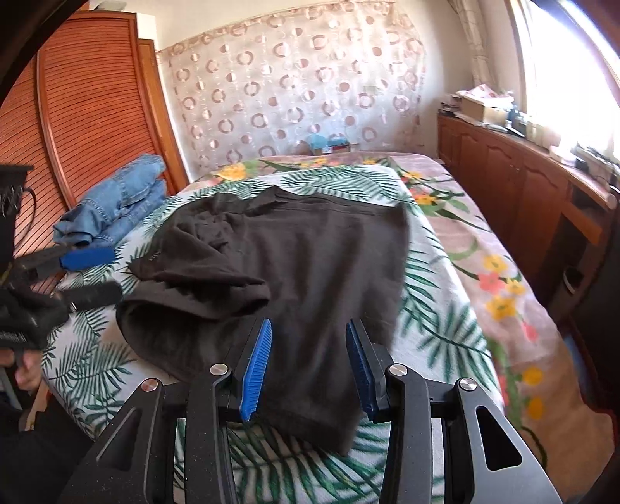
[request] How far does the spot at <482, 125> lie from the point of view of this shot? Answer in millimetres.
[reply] about 1026 mm
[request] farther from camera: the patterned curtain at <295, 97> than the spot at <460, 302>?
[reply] yes
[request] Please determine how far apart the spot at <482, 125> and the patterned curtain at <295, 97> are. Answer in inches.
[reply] about 55.9 in
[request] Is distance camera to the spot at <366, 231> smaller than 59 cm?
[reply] yes
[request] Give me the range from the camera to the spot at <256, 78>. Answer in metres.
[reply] about 1.544 m
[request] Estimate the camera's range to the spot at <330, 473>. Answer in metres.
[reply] about 0.097 m
